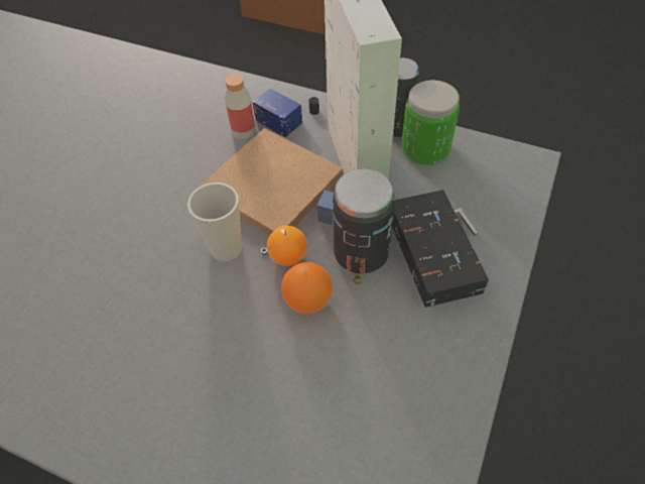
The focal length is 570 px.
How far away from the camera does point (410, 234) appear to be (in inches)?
33.46

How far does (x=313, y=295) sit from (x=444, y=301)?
19.3 centimetres

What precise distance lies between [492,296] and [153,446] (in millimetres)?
501

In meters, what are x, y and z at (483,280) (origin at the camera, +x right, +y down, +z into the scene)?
(0.224, 0.054, 0.799)

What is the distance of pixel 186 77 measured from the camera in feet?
3.764

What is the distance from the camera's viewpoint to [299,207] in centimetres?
91.0

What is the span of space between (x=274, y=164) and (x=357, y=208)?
0.885ft

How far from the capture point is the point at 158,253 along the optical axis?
0.891 m

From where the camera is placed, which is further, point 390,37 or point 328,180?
point 328,180

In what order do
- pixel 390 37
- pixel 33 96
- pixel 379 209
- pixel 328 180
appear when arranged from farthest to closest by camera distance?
pixel 33 96
pixel 328 180
pixel 379 209
pixel 390 37

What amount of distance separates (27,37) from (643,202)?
204.0 centimetres

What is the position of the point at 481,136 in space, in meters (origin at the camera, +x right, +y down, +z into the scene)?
(0.283, -0.188, 1.023)

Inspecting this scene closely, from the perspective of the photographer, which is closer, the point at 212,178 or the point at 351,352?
the point at 351,352

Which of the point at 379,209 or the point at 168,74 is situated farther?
the point at 168,74

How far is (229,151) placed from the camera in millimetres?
1019

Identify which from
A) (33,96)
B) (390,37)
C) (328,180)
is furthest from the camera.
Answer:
(33,96)

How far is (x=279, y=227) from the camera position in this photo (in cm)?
88.7

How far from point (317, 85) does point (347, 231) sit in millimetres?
1913

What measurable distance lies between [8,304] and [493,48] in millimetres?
2442

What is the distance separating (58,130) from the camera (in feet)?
3.493

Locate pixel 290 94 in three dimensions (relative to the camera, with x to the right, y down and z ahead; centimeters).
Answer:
(-6.1, -28.5, 110.7)

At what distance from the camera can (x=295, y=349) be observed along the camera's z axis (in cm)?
78.8

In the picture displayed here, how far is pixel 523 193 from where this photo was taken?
942 millimetres
